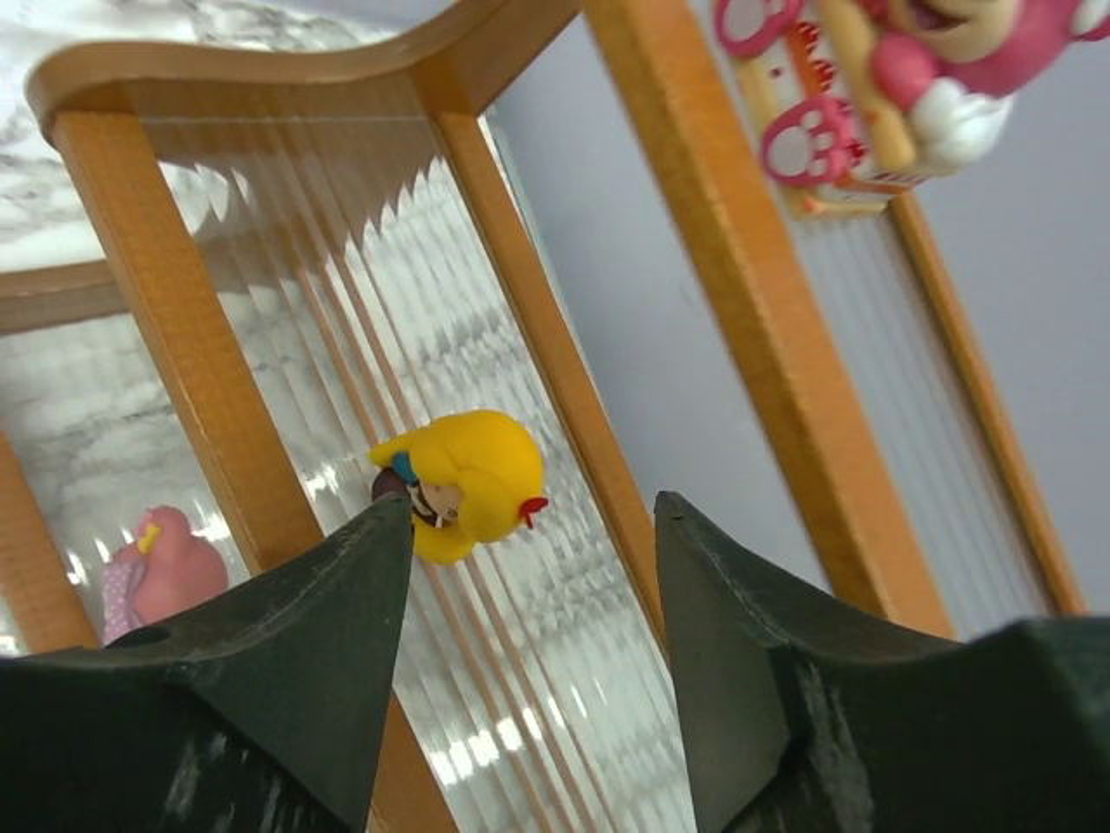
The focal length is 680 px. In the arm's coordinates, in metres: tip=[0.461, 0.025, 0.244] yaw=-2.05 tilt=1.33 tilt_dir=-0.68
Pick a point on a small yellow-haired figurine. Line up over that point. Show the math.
Small yellow-haired figurine: at (469, 469)
Spot straight below the gripper: (531, 510)
Gap right in the picture: about -0.014 m
Gap up in the picture: about 0.007 m
Picture right, in the arm's axes = (cos(yaw), sin(yaw)) = (cos(-2.05), sin(-2.05)) = (-0.461, -0.887)
Picture up, in the arm's axes = (-sin(yaw), cos(yaw)) = (0.887, -0.461)
Move = gap right * picture right + gap up * picture up = -0.014 * (-0.461, -0.887) + 0.007 * (0.887, -0.461) = (0.013, 0.009) m
Goal = tip + move = (0.461, 0.025) + (0.013, 0.009) = (0.474, 0.034) m
Length of the move = sqrt(0.013^2 + 0.009^2) = 0.016 m
Lined up already (within 0.02 m)? 0.016 < 0.02, so yes
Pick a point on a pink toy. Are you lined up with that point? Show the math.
Pink toy: at (170, 571)
Spot straight below the gripper: (531, 510)
Gap right in the picture: about -0.045 m
Gap up in the picture: about 0.002 m
Picture right, in the arm's axes = (cos(yaw), sin(yaw)) = (cos(-2.05), sin(-2.05)) = (-0.461, -0.887)
Picture up, in the arm's axes = (-sin(yaw), cos(yaw)) = (0.887, -0.461)
Move = gap right * picture right + gap up * picture up = -0.045 * (-0.461, -0.887) + 0.002 * (0.887, -0.461) = (0.023, 0.039) m
Goal = tip + move = (0.461, 0.025) + (0.023, 0.039) = (0.484, 0.064) m
Length of the move = sqrt(0.023^2 + 0.039^2) = 0.045 m
Lined up (within 0.02 m)? 0.045 >= 0.02, so no
